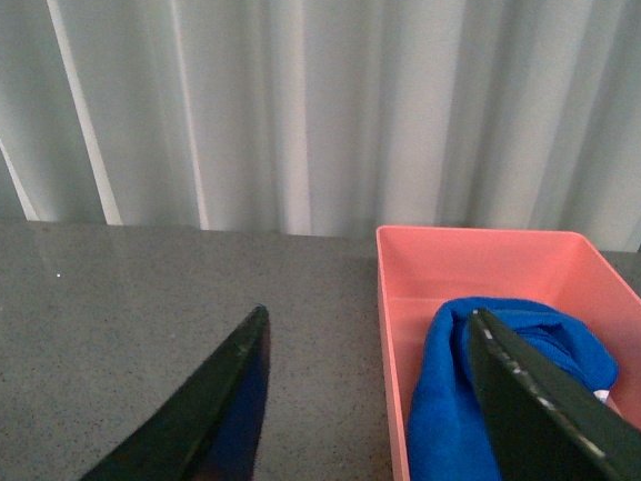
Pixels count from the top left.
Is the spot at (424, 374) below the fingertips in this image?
yes
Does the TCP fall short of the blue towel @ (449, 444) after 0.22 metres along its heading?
no
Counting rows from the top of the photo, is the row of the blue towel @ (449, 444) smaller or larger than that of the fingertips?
larger
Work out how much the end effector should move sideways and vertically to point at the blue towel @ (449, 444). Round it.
0.08 metres to the right / 0.24 metres down
